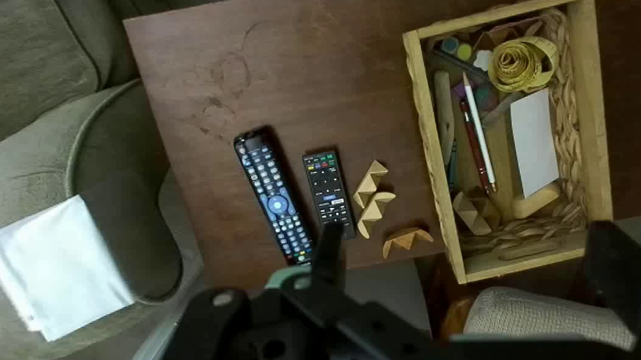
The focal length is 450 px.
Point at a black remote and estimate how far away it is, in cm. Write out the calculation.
Position in the image: (256, 150)
Edges: (260, 205), (293, 190)
Apparent span = √((293 − 260)² + (205 − 190)²) = 36 px
True span ≈ 5.0 cm
Distance from the camera = focal length × true span ÷ apparent span = 450 × 5.0 ÷ 36 = 62.5 cm
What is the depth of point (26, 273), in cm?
52.4
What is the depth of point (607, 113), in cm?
61.0
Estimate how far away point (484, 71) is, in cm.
57.0
